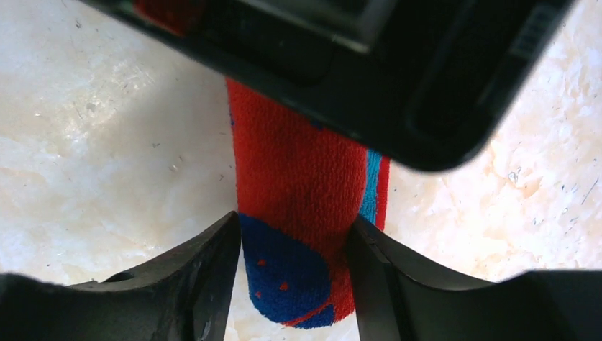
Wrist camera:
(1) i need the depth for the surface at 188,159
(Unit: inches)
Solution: 5.3 inches
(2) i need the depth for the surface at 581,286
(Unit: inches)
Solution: 1.3 inches
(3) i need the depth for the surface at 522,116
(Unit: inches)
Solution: 7.8 inches
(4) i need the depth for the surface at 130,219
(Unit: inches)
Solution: 5.3 inches
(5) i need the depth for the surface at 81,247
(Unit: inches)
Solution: 5.1 inches
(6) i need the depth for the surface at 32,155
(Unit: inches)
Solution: 4.5 inches
